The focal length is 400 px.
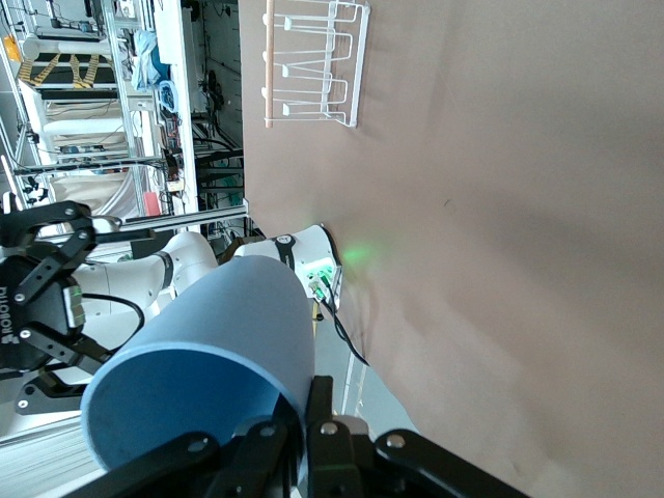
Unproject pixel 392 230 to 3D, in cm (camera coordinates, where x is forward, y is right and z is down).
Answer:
(84.0, 12.1, -4.1)

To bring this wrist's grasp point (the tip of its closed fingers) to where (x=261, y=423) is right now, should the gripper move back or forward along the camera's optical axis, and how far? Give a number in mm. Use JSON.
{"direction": "back", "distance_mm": 44}

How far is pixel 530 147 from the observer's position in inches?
21.09

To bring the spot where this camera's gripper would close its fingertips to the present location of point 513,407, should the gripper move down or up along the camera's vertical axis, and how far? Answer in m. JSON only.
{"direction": "down", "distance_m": 0.195}

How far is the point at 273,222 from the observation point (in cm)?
147.4

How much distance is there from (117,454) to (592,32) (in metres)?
0.571

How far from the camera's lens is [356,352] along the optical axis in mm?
1104

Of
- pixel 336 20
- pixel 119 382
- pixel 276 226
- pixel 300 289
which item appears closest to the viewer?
pixel 119 382

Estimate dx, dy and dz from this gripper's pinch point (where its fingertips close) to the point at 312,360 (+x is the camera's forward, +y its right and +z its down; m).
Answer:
(0.001, 0.002, -0.015)

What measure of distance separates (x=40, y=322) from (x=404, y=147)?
622mm

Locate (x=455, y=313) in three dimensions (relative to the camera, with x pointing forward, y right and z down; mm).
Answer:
(724, 219, 114)

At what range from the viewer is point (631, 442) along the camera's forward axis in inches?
19.50

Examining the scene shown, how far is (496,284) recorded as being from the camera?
2.069ft

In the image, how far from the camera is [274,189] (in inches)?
54.95

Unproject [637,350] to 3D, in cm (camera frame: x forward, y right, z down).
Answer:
(46.9, 35.7, 11.7)

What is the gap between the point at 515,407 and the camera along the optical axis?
64.5 centimetres

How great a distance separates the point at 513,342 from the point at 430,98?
422 mm

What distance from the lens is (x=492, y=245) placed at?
0.622 m

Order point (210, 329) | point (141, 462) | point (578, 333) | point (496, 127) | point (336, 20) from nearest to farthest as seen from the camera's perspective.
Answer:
point (141, 462) → point (210, 329) → point (578, 333) → point (496, 127) → point (336, 20)

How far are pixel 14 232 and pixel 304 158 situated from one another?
85.8 cm

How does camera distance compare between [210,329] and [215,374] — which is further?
[215,374]

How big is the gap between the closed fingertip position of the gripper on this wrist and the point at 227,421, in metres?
0.048

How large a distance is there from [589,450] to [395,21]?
743 millimetres

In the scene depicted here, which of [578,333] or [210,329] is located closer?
[210,329]

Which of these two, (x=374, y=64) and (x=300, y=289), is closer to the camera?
(x=300, y=289)

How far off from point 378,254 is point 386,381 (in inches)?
12.70

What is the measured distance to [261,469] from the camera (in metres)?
0.094
